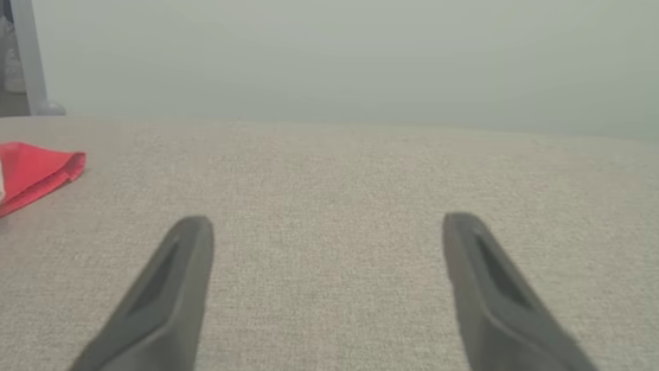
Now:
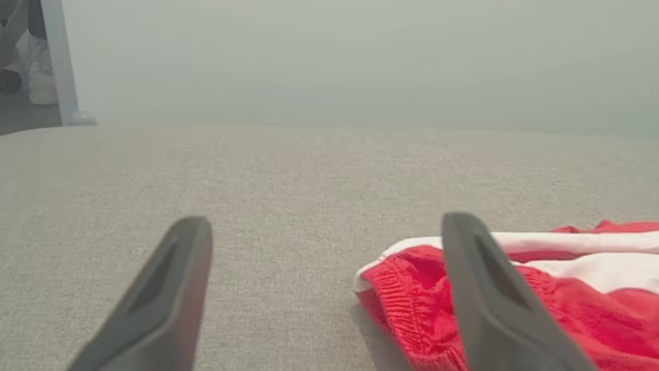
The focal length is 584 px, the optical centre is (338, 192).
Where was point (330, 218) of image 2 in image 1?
[297, 223]
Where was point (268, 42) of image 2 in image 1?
[247, 31]
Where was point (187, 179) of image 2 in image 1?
[145, 177]
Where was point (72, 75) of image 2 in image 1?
[40, 62]
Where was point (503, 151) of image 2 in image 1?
[487, 152]
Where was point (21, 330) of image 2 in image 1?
out of view
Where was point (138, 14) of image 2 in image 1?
out of view
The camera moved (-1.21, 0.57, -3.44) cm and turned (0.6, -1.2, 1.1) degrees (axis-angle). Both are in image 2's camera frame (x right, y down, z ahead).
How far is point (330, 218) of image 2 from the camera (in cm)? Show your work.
Match in image 1: (297, 223)
Lens distortion: small
Corrected for the turn = (297, 223) rotated by (-0.6, 1.2, -1.1) degrees = (310, 230)
Parallax in x = 310 - 330 = -20 px
Pixels from centre = 310 - 338 = -28 px
Depth = (focal length * move right - pixels from centre * move ahead) / parallax = (584 * (-1.21) - (-28) * (-3.44)) / (-20) = (-706.64 - 96.32) / (-20) = -802.96 / (-20) = 40.1 cm
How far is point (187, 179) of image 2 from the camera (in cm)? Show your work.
Match in image 1: (145, 177)
Lens distortion: small
Corrected for the turn = (145, 177) rotated by (-0.6, 1.2, -1.1) degrees = (158, 187)
Parallax in x = 158 - 187 = -29 px
Pixels from centre = 158 - 338 = -180 px
Depth = (focal length * move right - pixels from centre * move ahead) / parallax = (584 * (-1.21) - (-180) * (-3.44)) / (-29) = (-706.64 - 619.2) / (-29) = -1325.84 / (-29) = 45.7 cm
